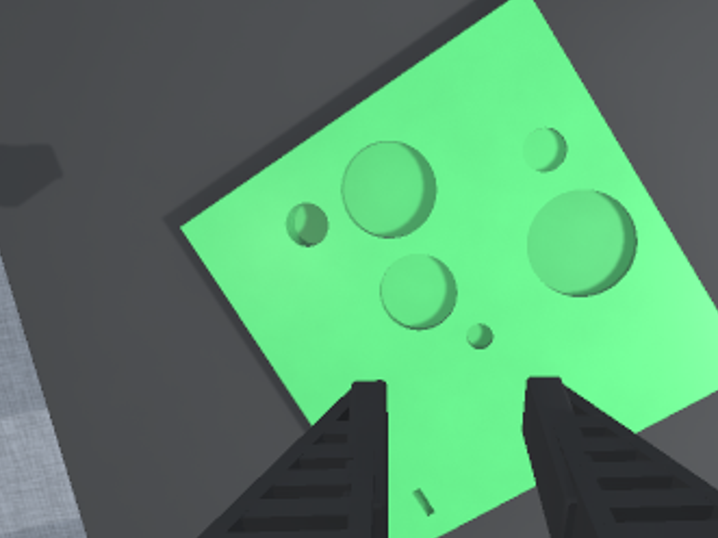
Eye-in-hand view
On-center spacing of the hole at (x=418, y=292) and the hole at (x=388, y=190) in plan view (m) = 0.051
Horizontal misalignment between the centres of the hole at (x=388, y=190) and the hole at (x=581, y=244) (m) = 0.094
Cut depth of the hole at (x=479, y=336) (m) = 0.006
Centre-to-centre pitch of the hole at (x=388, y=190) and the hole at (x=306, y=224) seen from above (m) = 0.044
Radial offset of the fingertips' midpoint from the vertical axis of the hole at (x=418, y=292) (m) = 0.027
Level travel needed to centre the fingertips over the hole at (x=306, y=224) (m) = 0.082
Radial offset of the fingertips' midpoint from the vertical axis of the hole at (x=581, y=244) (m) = 0.053
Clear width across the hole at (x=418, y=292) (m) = 0.038
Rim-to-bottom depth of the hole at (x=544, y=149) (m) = 0.004
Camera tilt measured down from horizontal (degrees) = 77
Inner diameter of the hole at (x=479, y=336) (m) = 0.013
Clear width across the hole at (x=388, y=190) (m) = 0.046
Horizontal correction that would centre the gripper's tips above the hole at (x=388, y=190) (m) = 0.054
